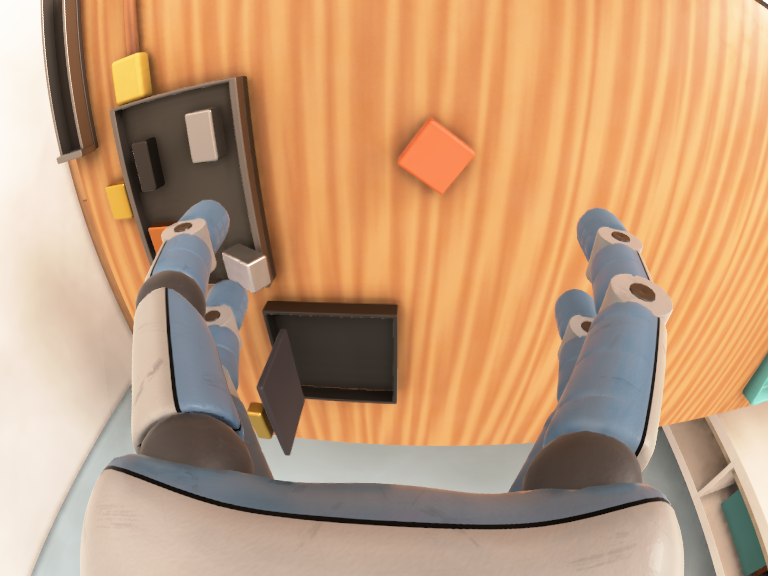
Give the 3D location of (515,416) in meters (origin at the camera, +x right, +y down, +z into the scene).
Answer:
(0.208, 0.203, 0.520)

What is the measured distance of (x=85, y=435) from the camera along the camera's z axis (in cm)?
114.1

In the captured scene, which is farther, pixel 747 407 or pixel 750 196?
pixel 747 407

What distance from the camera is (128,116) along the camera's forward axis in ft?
0.934

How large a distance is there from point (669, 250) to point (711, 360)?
0.303m

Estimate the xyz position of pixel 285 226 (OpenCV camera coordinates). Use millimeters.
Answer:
(-103, -64, 365)

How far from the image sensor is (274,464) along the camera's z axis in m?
1.229

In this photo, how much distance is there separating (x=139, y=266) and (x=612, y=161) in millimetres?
576

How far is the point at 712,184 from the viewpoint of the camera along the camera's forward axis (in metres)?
0.287

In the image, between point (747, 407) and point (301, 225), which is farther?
point (747, 407)

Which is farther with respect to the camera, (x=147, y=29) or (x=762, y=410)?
(x=762, y=410)

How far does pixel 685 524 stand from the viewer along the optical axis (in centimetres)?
82.4

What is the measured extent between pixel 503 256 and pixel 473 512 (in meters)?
0.360

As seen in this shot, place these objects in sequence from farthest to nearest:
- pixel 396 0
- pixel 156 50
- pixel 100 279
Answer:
pixel 100 279 → pixel 156 50 → pixel 396 0

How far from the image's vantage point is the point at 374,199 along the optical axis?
343 millimetres

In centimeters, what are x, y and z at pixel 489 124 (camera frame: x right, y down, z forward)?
(9.5, -14.7, 29.3)

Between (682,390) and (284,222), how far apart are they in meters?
0.709

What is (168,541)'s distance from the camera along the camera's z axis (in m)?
0.026

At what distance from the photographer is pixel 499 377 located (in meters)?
0.471

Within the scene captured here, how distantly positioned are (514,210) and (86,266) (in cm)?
170.9

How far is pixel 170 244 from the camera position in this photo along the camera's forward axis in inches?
3.69

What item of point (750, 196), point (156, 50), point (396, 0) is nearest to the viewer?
point (396, 0)

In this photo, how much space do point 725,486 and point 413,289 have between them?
4.723 ft
